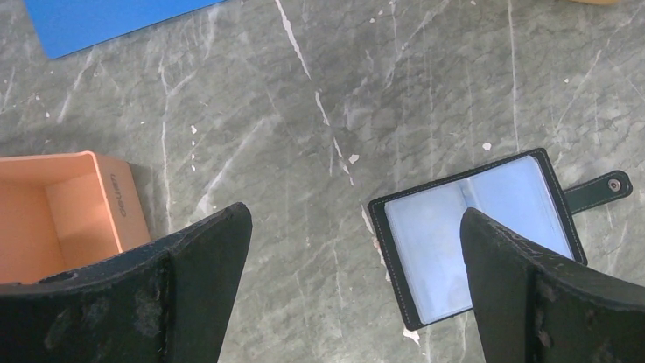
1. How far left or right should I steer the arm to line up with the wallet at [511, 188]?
4.7 in to the right
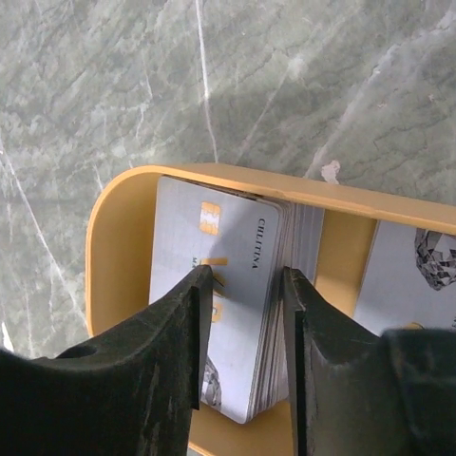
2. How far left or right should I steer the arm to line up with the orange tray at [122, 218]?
2.0 in to the left
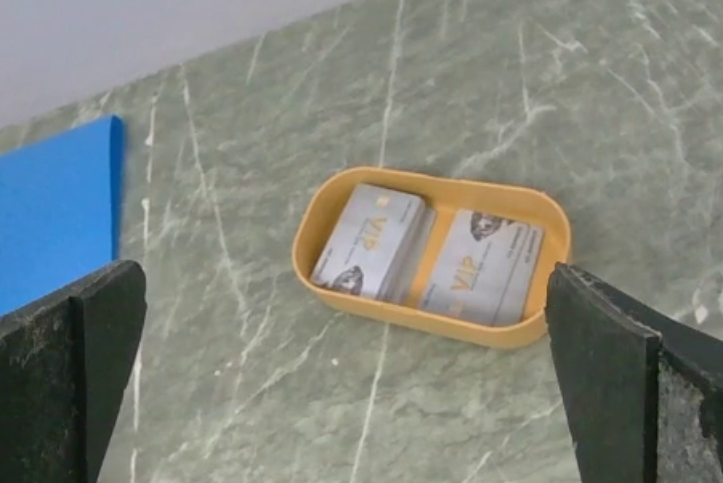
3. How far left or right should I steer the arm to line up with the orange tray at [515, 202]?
4.1 in to the right
